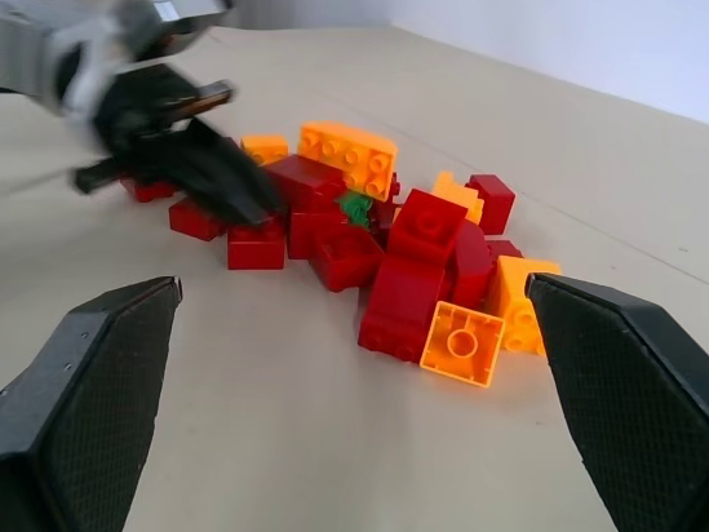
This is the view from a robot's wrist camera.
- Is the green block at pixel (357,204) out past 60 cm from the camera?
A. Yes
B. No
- B
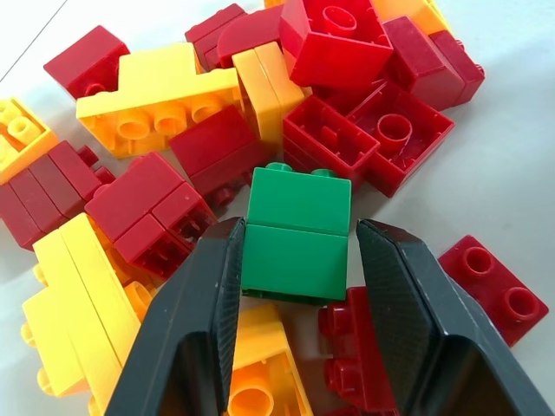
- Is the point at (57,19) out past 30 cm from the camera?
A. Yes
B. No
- B
